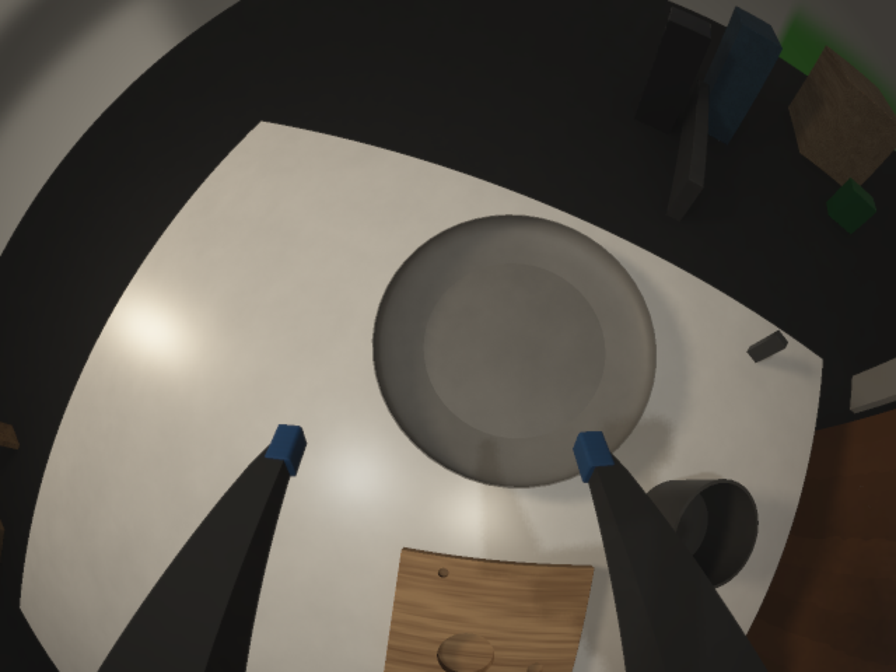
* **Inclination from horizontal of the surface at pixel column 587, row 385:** 0°
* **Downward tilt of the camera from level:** 70°
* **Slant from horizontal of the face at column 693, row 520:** 0°
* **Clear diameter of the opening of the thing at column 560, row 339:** 262 millimeters
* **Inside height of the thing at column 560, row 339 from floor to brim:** 27 millimeters
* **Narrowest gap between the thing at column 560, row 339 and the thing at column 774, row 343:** 141 millimeters
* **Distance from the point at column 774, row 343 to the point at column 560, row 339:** 240 millimeters
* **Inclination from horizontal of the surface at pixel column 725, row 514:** 90°
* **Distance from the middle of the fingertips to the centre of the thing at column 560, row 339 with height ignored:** 119 millimeters
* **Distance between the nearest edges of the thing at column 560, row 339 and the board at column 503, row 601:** 70 millimeters
